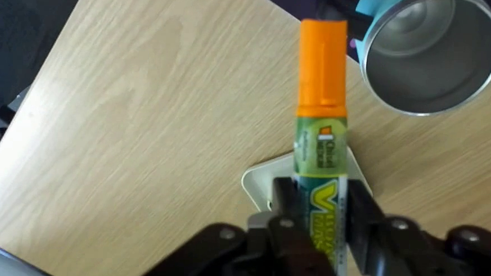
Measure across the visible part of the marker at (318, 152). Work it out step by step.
Actual size ~ 1.9 cm
Endpoints: (294, 152), (346, 152)
Apparent size = 346 - 294 = 52 px
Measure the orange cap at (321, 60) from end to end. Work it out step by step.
Actual size ~ 3.5 cm
Endpoints: (321, 117), (322, 21)
Apparent size = sqrt((322 - 321)**2 + (117 - 21)**2) = 96 px
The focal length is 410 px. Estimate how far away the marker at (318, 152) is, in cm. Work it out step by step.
Distance from the camera = focal length * actual size / apparent size = 410 * 1.9 / 52 = 15.0 cm
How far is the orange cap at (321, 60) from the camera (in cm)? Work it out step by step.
Distance from the camera = focal length * actual size / apparent size = 410 * 3.5 / 96 = 14.9 cm
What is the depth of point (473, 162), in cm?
47.7
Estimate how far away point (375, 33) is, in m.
0.282
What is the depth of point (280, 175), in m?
0.516
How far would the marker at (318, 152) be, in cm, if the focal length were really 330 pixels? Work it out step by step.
Distance from the camera = focal length * actual size / apparent size = 330 * 1.9 / 52 = 12.1 cm
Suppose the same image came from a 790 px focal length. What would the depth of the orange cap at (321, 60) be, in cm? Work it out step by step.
Distance from the camera = focal length * actual size / apparent size = 790 * 3.5 / 96 = 28.8 cm
